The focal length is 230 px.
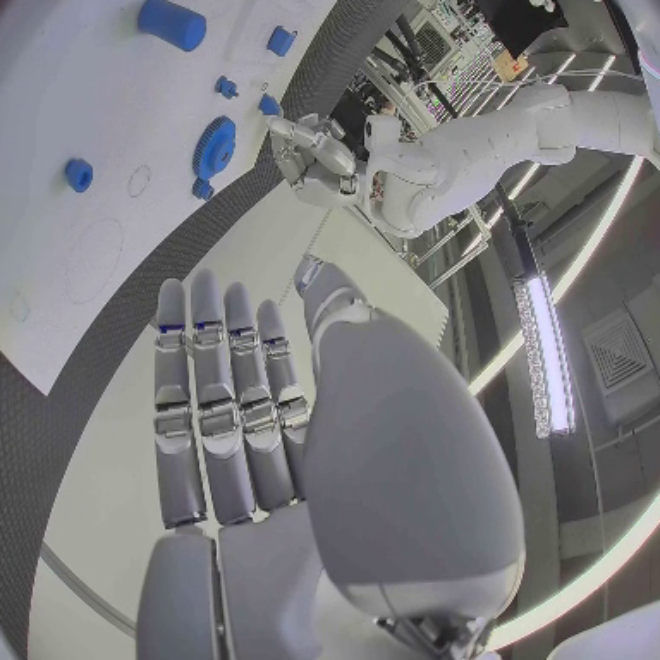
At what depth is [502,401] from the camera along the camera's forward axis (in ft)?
6.676

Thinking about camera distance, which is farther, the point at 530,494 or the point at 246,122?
the point at 530,494

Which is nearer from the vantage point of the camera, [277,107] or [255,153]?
[277,107]

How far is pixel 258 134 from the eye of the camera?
1.021 feet

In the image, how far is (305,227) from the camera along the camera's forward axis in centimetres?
139.1

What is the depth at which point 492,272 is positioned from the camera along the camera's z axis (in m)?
2.457

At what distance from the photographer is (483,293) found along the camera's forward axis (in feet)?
8.050

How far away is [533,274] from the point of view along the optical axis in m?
0.520

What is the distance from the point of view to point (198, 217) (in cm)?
30.2

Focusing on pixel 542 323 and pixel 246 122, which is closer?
pixel 246 122

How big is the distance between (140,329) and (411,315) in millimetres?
1265

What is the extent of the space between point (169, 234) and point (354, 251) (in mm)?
1080

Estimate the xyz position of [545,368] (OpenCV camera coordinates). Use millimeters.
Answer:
(578, 66, 455)

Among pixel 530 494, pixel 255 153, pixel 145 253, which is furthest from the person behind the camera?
pixel 530 494

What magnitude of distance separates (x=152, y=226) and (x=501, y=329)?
9.530 ft

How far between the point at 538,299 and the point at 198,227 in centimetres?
81.7

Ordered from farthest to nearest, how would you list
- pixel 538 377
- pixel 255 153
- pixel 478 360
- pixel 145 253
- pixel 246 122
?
pixel 478 360 > pixel 538 377 > pixel 255 153 > pixel 246 122 > pixel 145 253

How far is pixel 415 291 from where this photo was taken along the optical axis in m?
1.290

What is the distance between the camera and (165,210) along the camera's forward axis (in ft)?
0.673

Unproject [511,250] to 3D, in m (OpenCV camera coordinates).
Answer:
(2.234, -0.861, 2.317)

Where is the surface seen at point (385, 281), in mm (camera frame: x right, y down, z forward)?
(308, -220, 1257)

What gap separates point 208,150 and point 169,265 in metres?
0.159

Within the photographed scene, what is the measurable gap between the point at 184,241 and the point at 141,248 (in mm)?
110
